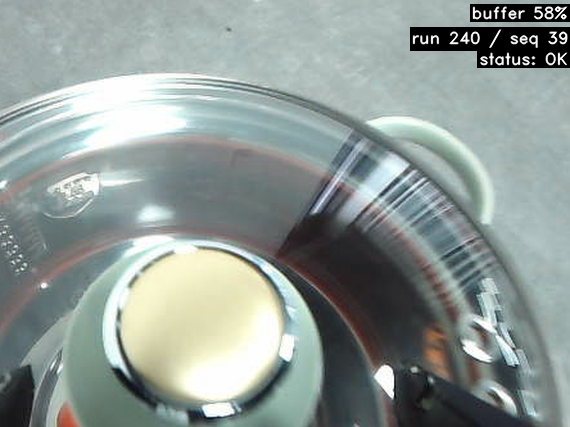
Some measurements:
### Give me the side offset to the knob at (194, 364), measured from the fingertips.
5 mm left

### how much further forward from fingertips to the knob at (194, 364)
approx. 6 mm

